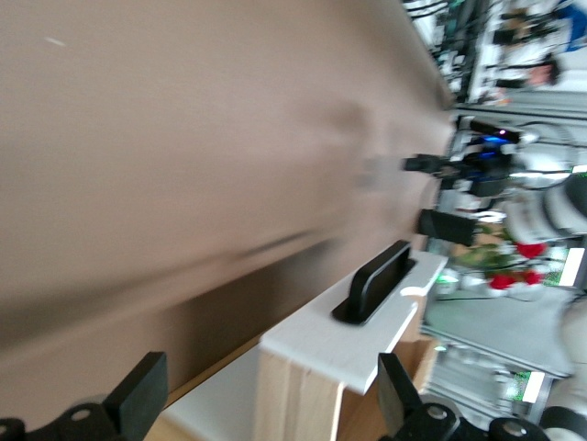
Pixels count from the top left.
Q1. Please tell me the depth of the point at column 544, row 203 as seen from the camera.
A1. 609 mm.

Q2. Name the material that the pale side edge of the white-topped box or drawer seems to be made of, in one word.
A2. Wood

Q3. Let me know the depth of the point at column 115, row 150.
A3. 241 mm.

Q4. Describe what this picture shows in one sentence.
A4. A sideways view from a robot's gripper shows its two black fingers near a white-fronted drawer or box with a black handle beside a broad tan surface, with robotic equipment and red flowers in the blurry background.

Q5. distance from camera to the white panel at pixel column 358, row 344?
A5. 279 mm.

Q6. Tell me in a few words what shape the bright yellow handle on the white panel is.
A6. The handle is black, and it's a long bar.

